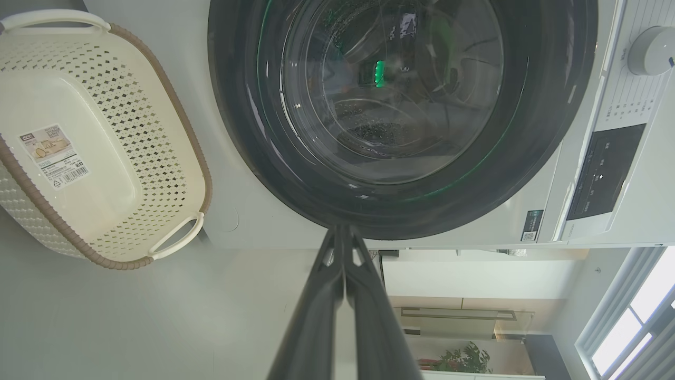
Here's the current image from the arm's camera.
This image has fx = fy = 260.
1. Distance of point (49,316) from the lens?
35.1 centimetres
